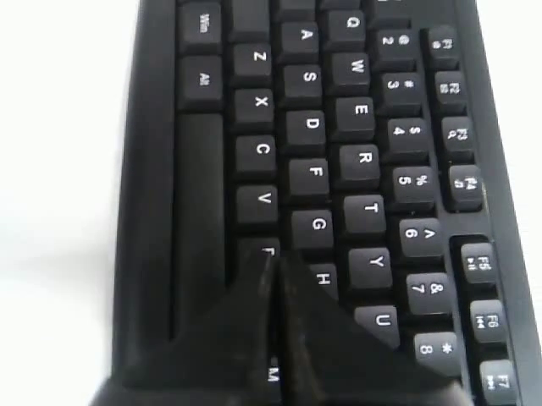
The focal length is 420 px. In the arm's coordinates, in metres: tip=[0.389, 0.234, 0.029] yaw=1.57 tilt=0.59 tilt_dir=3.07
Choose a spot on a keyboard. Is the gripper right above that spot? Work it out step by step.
Keyboard: at (320, 128)
Where the gripper would land: (270, 299)
Offset right in the image ≈ 0.018 m
Offset up in the image ≈ 0.062 m
Image right, in the arm's axes = (cos(yaw), sin(yaw)) = (cos(1.57), sin(1.57)) = (0.001, 1.000)
Image up, in the arm's axes = (-sin(yaw), cos(yaw)) = (-1.000, 0.001)
Move = offset right * image right + offset up * image up = 0.018 * (0.001, 1.000) + 0.062 * (-1.000, 0.001) = (-0.062, 0.018) m
Goal = tip + move = (0.389, 0.234) + (-0.062, 0.018) = (0.327, 0.252) m
Distance to move = sqrt((-0.062)^2 + 0.018^2) = 0.065 m
Lined up (within 0.02 m)? 0.065 >= 0.02, so no
